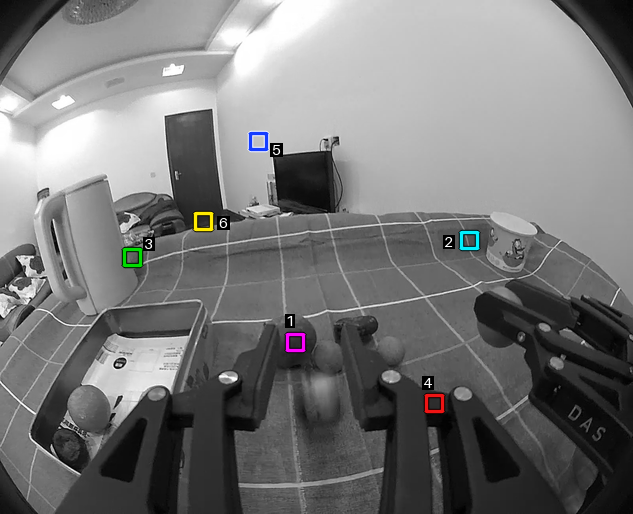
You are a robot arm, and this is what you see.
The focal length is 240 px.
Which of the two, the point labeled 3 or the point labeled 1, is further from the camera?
The point labeled 3
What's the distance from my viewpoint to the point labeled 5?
249.0 centimeters
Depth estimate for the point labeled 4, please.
6.5 centimeters
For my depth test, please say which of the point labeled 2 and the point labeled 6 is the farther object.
The point labeled 6
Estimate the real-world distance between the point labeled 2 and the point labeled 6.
430.4 centimeters
